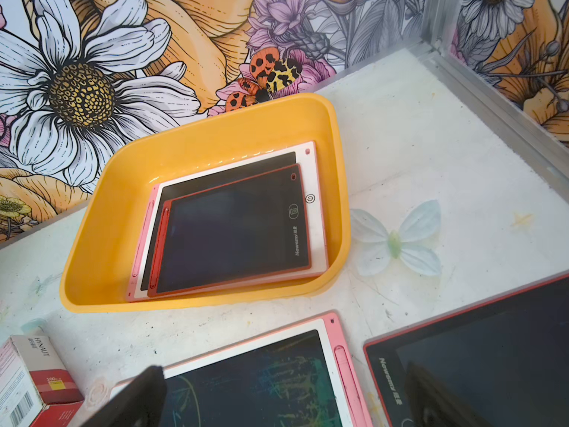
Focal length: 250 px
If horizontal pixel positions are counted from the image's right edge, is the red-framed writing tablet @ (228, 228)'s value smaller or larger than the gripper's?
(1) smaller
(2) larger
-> (2) larger
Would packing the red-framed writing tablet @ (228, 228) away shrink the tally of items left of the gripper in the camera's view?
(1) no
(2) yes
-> (2) yes
